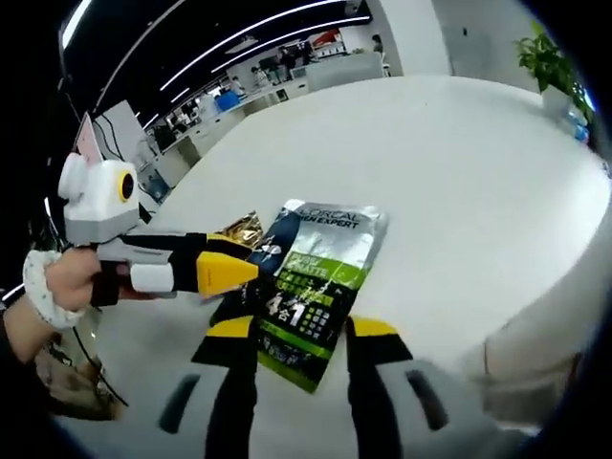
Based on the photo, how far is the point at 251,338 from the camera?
84mm

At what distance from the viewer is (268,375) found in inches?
4.28

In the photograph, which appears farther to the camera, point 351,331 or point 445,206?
point 445,206

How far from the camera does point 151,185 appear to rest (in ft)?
9.574

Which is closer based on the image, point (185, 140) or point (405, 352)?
point (405, 352)

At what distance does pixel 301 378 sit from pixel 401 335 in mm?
67

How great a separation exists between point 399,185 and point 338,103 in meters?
0.433

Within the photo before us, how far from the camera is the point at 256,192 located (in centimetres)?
27.8

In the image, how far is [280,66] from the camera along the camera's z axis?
10.746ft

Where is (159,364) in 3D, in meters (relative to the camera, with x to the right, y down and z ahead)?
(-0.151, 0.144, 0.133)

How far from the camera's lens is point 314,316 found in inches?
5.09

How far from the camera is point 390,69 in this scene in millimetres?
1893

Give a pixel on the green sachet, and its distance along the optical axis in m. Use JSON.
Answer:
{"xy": [311, 277], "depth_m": 0.152}

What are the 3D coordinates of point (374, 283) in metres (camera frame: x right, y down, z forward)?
(0.050, 0.038, 0.130)

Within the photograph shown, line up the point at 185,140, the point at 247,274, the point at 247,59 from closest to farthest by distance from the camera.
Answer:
the point at 247,274, the point at 185,140, the point at 247,59

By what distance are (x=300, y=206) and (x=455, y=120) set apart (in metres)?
0.333

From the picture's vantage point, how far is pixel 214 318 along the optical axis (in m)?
0.155

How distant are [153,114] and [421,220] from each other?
6002 millimetres

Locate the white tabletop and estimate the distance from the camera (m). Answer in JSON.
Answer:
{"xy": [459, 172], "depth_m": 0.166}
